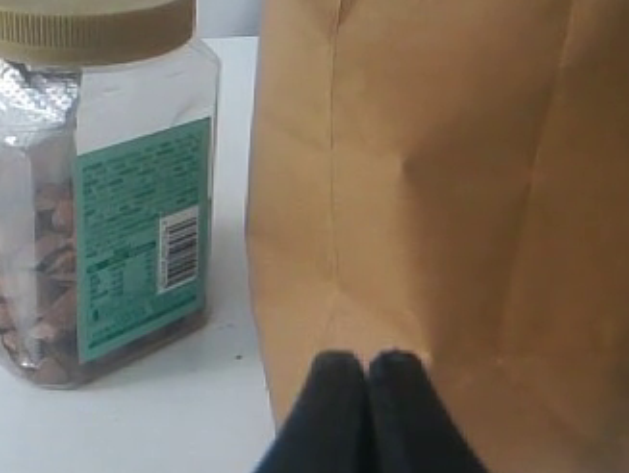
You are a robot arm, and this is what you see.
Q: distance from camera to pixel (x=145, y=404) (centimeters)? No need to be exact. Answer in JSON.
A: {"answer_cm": 40}
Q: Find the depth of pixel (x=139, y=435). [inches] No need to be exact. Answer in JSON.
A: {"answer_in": 15}
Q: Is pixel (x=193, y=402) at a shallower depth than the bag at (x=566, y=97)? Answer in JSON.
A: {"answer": false}
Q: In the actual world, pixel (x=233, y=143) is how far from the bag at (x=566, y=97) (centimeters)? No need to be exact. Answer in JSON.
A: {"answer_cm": 35}
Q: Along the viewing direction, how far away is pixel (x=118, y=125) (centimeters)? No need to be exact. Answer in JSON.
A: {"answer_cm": 35}
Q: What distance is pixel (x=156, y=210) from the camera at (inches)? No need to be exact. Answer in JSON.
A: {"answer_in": 15}
